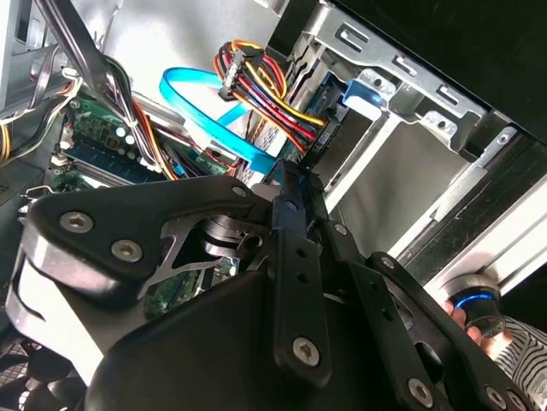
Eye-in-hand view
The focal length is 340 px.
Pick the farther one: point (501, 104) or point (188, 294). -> point (188, 294)
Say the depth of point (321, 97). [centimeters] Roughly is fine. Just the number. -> 15
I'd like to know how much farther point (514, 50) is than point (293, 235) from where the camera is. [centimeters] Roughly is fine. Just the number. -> 2
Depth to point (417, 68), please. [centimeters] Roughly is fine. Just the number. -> 13
